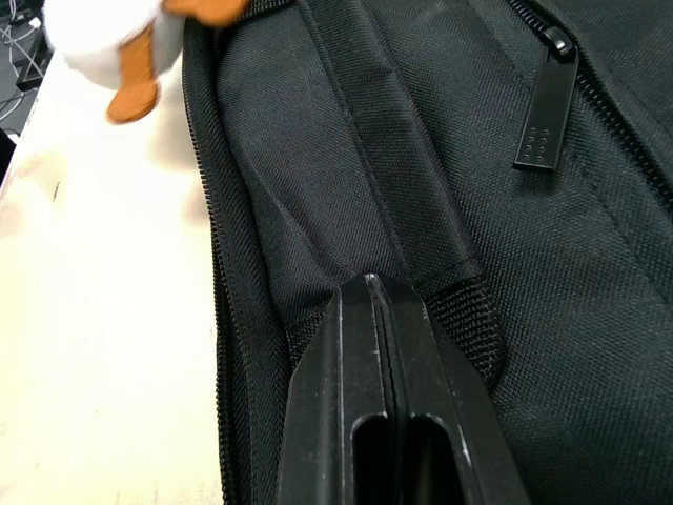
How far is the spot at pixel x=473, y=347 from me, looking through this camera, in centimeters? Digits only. 8.9
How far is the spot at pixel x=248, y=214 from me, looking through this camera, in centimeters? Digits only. 11.6
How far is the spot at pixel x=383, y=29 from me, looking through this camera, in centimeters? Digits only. 13.6
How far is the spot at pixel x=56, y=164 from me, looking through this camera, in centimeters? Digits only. 20.9
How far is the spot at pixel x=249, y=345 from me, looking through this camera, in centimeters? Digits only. 10.0
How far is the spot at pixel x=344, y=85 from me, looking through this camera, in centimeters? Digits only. 12.6
